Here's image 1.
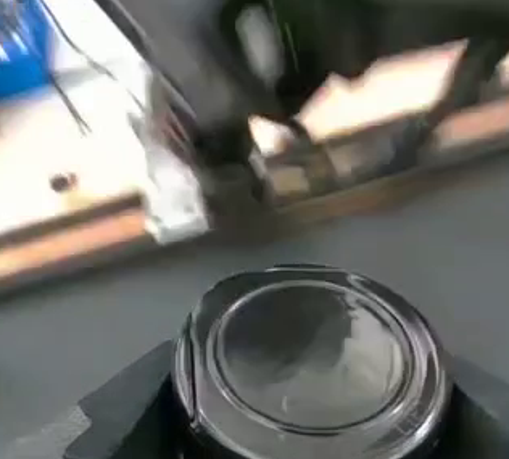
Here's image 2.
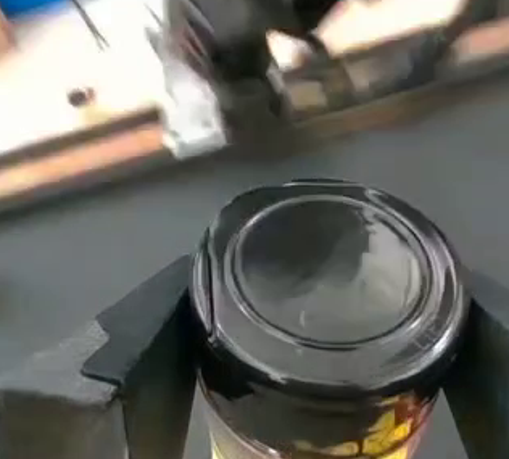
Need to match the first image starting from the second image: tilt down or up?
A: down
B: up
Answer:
B
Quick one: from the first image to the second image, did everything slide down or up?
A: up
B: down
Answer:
A
